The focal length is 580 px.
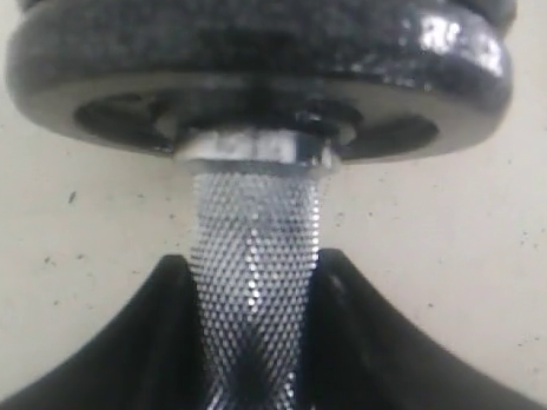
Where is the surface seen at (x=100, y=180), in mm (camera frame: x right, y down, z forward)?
(-50, -7, 166)

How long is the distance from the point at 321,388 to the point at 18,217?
10.2 cm

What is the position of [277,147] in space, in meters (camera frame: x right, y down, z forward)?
(0.001, -0.010, 0.096)

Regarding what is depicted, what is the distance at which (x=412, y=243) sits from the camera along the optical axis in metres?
0.175

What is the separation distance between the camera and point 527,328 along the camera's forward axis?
0.581ft

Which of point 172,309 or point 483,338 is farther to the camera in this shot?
point 483,338

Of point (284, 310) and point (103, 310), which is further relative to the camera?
point (103, 310)

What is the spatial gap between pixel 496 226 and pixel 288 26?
13.1 centimetres

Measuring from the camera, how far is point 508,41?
7.38 inches

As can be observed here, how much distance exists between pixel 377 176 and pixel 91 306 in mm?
92

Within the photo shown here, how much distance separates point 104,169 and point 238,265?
8.0 centimetres

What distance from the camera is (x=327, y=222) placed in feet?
0.568

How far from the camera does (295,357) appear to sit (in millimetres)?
107

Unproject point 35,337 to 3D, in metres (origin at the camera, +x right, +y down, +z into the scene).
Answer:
(-0.065, 0.036, 0.159)

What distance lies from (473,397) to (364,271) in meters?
0.098

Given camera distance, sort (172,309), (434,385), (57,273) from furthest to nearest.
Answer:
(57,273) > (172,309) > (434,385)

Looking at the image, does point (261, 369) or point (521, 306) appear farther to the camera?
point (521, 306)

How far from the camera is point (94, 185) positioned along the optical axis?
0.543ft

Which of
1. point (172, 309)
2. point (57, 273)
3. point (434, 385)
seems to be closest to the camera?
point (434, 385)

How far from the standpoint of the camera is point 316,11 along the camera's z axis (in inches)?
2.74

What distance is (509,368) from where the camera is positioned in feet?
0.574

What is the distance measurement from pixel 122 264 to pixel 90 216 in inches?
0.66

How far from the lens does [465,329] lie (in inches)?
6.88
